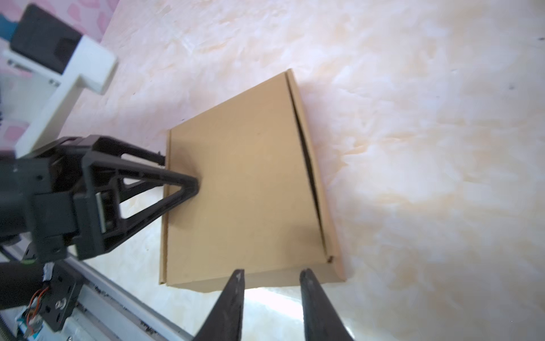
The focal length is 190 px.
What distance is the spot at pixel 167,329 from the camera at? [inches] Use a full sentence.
Seen from the camera, the spot at pixel 167,329 lies at a depth of 8.4 inches.
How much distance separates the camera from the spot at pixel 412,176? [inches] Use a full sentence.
The spot at pixel 412,176 lies at roughly 6.4 inches from the camera.
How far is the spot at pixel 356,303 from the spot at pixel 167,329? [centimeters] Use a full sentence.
As the crow flies, the spot at pixel 356,303 to the spot at pixel 167,329 is 20.6 centimeters.
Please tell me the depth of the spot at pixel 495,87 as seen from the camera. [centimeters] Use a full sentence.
In this image, the depth of the spot at pixel 495,87 is roughly 15.6 centimeters.
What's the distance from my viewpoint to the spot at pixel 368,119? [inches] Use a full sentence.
In camera coordinates, the spot at pixel 368,119 has a depth of 7.4 inches.
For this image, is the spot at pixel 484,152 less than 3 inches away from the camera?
No.
